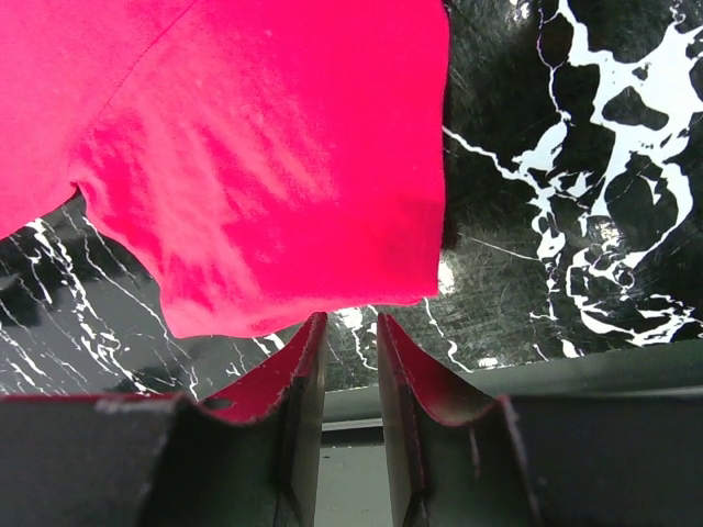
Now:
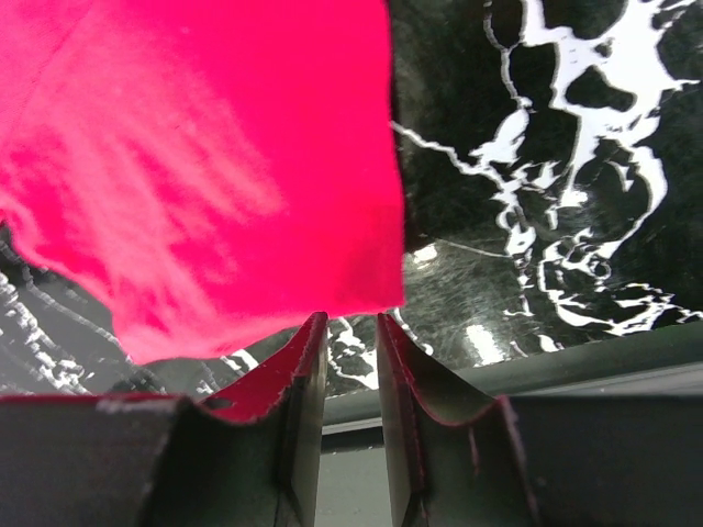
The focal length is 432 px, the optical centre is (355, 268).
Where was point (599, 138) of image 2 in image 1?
[631, 153]
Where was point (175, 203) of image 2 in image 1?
[234, 187]
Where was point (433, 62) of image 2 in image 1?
[485, 74]
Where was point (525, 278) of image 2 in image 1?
[552, 282]
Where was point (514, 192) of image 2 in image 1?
[548, 199]
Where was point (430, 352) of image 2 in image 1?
[453, 350]
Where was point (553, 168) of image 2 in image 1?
[586, 178]
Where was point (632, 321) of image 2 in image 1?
[652, 332]
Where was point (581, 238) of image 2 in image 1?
[608, 247]
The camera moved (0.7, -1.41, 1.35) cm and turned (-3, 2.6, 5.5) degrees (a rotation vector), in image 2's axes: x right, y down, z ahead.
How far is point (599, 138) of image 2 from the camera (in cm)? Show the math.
Same point in image 1: (631, 153)
Lens distortion: small
Corrected for the turn = (631, 153) rotated by (3, -2.6, -5.5) degrees = (595, 107)
Parallax in y = 107 - 138 = -31 px
Pixels from centre = 107 - 268 = -161 px
Depth = (focal length * move down - pixels from centre * move ahead) / parallax = (432 * (-1.41) - (-161) * 1.35) / (-31) = (-609.12 - (-217.35)) / (-31) = -391.77 / (-31) = 12.6 cm
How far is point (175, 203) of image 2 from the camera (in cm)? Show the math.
Same point in image 1: (234, 187)
Lens distortion: small
Corrected for the turn = (234, 187) rotated by (3, -2.6, -5.5) degrees = (203, 175)
Parallax in x = 203 - 175 = 28 px
Pixels from centre = 203 - 355 = -152 px
Depth = (focal length * move right - pixels from centre * move ahead) / parallax = (432 * 0.7 - (-152) * 1.35) / 28 = (302.4 - (-205.2)) / 28 = 507.6 / 28 = 18.1 cm
